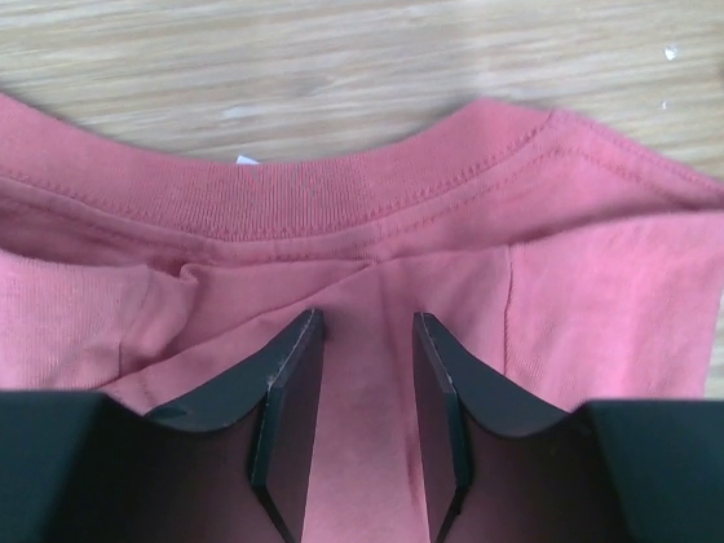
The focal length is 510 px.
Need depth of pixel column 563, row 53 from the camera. Somewhere near 151 mm.
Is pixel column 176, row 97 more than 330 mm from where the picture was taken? No
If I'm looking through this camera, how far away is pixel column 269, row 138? Roughly 150 mm from the viewpoint.
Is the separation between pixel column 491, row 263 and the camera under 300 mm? Yes
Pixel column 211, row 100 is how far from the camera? Depth: 149 mm.
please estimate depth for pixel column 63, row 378 About 127 mm.
